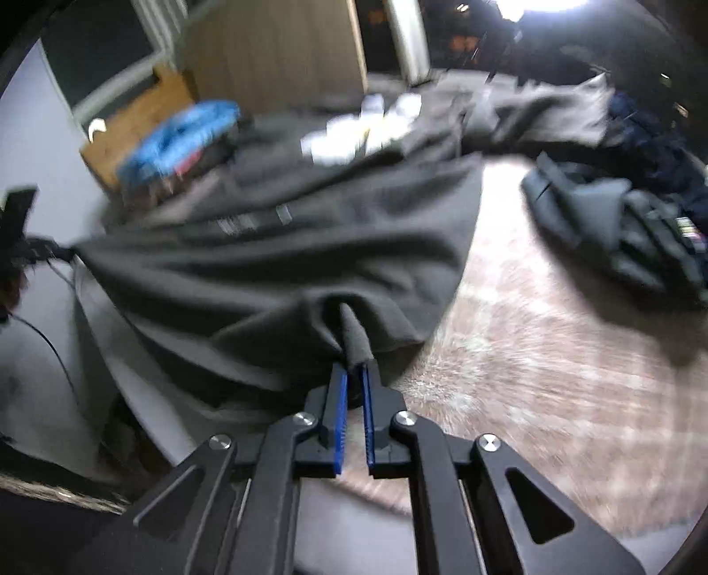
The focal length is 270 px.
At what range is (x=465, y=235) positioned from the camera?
186mm

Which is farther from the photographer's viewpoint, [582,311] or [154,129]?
[154,129]

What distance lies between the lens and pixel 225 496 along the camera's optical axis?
0.052m

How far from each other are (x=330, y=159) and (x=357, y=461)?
32.4 centimetres

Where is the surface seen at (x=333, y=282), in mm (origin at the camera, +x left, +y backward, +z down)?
(12, -175, -8)

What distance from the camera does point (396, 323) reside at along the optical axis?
141 millimetres

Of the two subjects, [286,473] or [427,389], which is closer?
[286,473]

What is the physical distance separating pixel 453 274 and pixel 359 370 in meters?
0.096

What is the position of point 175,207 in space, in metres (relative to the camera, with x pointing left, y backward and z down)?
(0.321, -0.397, -0.158)

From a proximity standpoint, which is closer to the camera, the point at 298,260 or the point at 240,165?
the point at 298,260

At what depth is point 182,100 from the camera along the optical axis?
0.545 metres

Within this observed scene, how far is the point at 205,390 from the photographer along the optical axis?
0.549ft

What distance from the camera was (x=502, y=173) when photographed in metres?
0.225

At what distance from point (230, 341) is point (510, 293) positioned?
0.188 metres

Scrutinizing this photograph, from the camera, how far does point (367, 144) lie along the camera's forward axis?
31.5cm

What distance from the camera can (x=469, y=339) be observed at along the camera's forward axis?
15.6cm

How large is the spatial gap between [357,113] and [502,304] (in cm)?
41.2
